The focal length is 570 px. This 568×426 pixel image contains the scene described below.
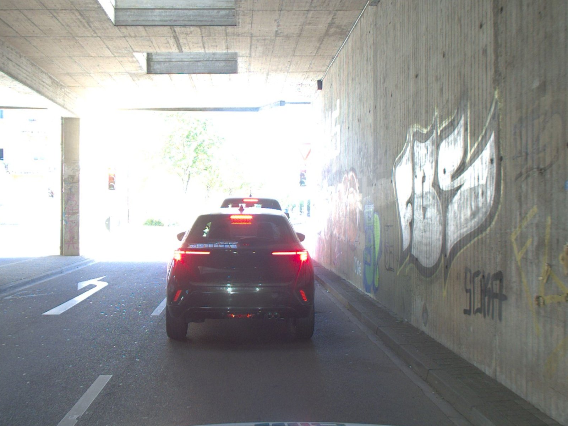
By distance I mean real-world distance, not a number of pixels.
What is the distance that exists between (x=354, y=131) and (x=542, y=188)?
23.5ft

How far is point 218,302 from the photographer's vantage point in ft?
19.8

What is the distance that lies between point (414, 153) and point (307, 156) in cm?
1433

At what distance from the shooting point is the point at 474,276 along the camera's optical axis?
5.60 m

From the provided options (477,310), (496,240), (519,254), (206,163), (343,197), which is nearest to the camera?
(519,254)

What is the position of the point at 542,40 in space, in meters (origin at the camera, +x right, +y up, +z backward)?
(1.94, 1.24, -4.35)

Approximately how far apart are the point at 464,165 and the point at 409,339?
207 centimetres

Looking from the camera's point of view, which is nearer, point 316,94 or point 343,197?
point 343,197

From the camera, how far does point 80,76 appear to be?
14435 mm

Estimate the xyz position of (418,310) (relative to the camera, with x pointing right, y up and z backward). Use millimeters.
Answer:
(1682, -1161, -7255)

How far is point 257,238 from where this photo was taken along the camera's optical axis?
21.5ft

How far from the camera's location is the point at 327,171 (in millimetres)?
14904

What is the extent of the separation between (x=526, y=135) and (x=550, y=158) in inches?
15.3

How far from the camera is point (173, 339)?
6.27 meters

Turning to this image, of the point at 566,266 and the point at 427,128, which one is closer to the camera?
the point at 566,266

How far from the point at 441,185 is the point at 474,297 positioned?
4.65ft

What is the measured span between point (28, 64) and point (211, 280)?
9226 mm

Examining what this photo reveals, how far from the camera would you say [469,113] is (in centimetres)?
573

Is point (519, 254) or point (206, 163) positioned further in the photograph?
point (206, 163)

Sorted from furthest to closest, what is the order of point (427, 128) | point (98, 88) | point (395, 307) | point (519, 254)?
point (98, 88)
point (395, 307)
point (427, 128)
point (519, 254)

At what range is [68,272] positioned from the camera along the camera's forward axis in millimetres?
13761

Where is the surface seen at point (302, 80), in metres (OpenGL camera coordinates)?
(0.51, 3.48, -15.72)

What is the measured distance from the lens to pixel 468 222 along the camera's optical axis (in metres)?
5.74
